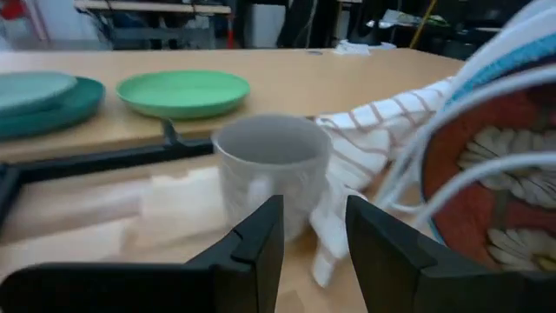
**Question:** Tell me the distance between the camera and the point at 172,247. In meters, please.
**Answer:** 0.25 m

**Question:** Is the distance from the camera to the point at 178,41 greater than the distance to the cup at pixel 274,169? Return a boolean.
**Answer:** True

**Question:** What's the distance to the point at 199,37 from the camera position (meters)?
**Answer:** 3.00 m

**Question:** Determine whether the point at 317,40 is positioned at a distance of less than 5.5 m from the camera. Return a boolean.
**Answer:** True

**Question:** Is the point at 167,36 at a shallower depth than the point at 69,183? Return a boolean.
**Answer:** False

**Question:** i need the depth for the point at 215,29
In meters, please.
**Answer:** 2.98 m

